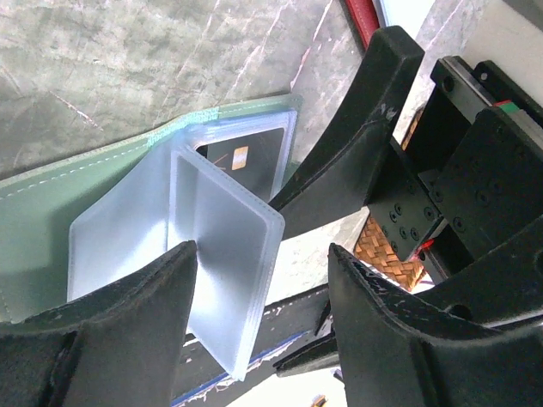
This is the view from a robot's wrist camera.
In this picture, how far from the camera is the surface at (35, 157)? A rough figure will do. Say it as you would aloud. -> one hundred seventeen millimetres
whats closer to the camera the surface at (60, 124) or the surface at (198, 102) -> the surface at (60, 124)
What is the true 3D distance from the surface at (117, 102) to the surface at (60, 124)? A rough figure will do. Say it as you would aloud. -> twenty millimetres
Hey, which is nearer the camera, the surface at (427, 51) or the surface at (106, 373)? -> the surface at (106, 373)
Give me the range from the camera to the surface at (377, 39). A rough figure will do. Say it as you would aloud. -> one hundred thirty-eight millimetres
